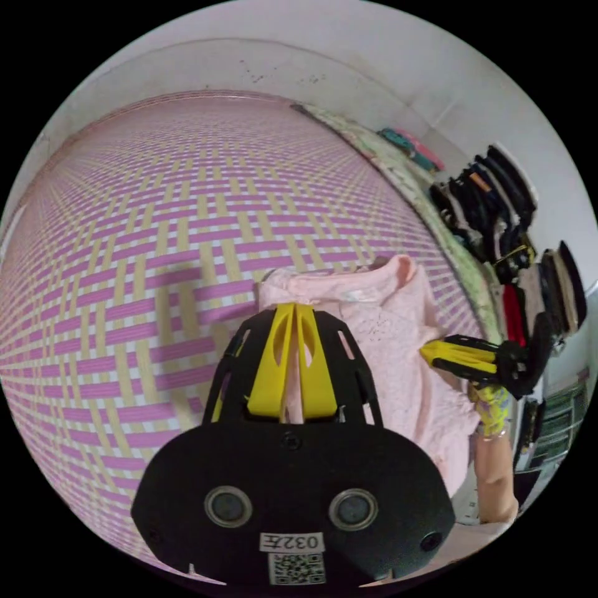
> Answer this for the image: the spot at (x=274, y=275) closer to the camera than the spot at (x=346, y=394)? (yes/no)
No.
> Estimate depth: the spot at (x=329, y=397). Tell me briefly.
6.5 cm.
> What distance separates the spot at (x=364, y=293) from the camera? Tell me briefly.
19.5 cm, roughly.
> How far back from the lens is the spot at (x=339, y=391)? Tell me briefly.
That's 6.7 cm.
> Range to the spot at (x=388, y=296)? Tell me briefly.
Its depth is about 20.9 cm.
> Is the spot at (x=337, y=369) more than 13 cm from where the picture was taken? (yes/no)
No.
